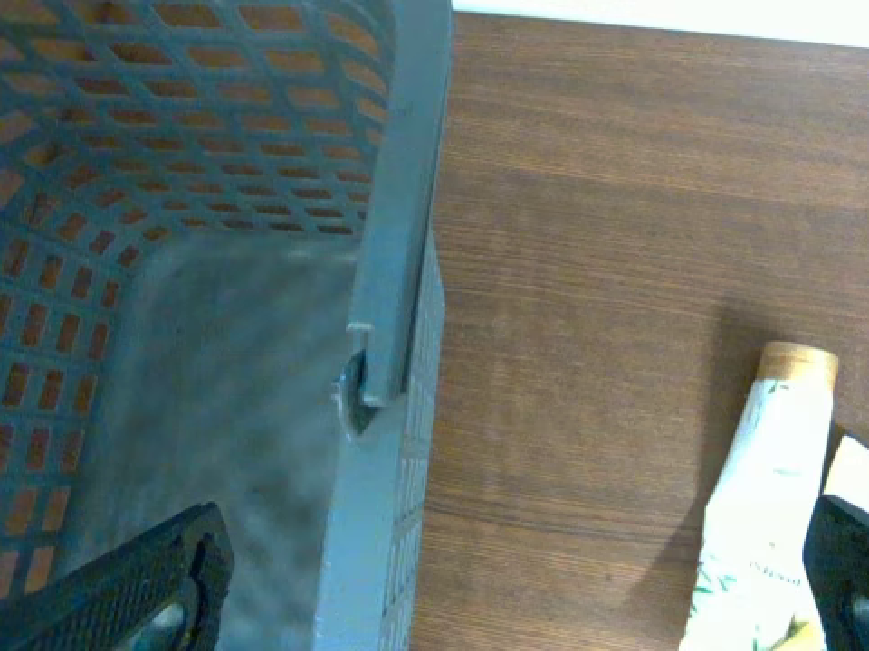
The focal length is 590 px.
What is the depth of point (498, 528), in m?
0.41
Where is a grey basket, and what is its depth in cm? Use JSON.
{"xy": [190, 299], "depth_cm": 41.6}
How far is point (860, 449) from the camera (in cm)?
39.8
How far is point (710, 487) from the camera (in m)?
0.41
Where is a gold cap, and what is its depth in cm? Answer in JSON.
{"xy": [799, 362], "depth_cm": 38.6}
